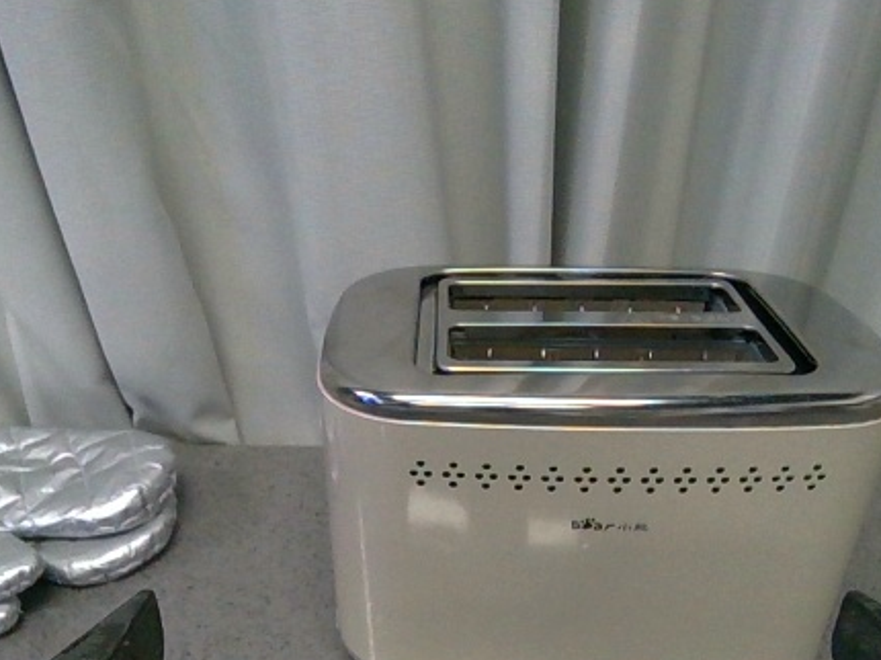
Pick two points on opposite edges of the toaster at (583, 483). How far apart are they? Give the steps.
Actual span: about 23.6 cm
Opposite edges: (329, 481), (874, 486)
Span in the image = sqrt((874 - 329)^2 + (486 - 481)^2) = 545 px
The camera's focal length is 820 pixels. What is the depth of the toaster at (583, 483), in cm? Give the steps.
Depth = focal length * actual span / span in the image = 820 * 23.6 / 545 = 35.5 cm
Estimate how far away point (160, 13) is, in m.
0.506
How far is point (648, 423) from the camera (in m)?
0.319
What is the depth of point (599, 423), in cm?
31.9
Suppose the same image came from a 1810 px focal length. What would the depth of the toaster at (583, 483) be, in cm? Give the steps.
Depth = focal length * actual span / span in the image = 1810 * 23.6 / 545 = 78.4 cm
